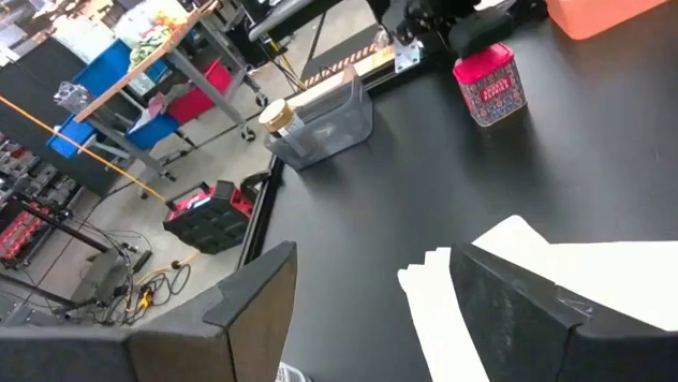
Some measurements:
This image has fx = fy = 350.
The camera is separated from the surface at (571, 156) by 0.37 metres.
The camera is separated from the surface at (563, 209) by 0.34 metres.
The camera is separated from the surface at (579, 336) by 0.05 metres.
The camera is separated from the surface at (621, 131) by 0.36 metres.
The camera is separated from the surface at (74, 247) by 3.78 metres.
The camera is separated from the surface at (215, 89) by 2.86 metres.
